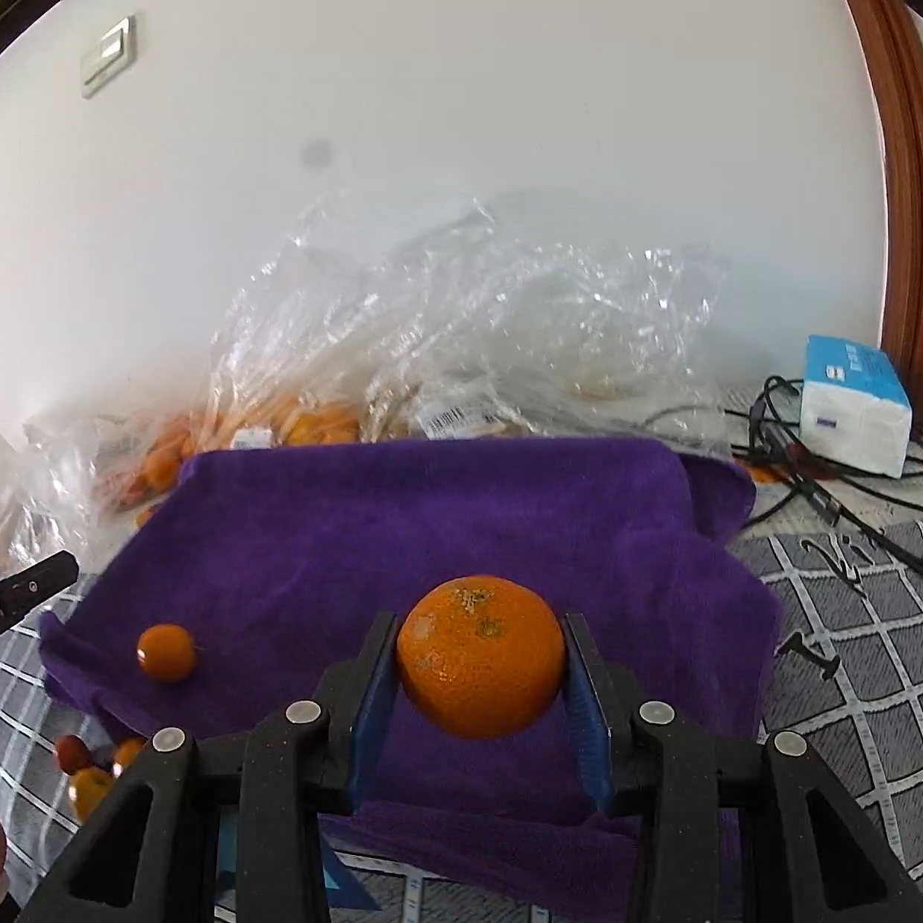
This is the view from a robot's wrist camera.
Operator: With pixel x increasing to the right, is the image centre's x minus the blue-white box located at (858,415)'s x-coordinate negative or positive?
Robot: negative
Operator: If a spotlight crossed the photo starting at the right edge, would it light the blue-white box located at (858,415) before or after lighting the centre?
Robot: before
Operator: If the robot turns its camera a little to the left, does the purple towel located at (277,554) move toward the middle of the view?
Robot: yes
